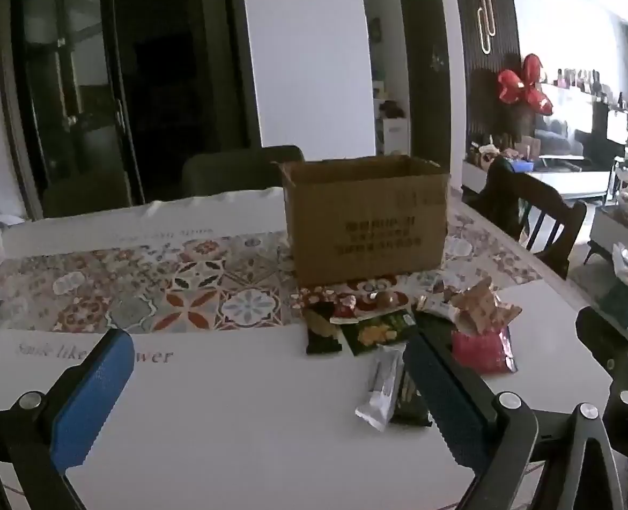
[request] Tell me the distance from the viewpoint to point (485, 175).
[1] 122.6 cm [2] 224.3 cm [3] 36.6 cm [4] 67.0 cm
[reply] [2] 224.3 cm
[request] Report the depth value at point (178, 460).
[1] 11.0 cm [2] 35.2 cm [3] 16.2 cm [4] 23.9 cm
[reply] [4] 23.9 cm
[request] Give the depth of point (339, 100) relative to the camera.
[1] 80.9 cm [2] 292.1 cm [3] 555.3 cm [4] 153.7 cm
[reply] [4] 153.7 cm
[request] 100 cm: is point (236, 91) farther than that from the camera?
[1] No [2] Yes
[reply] [2] Yes
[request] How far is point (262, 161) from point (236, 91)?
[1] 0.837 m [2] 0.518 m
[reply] [1] 0.837 m
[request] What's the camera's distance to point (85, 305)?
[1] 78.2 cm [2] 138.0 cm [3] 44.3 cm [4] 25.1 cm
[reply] [3] 44.3 cm
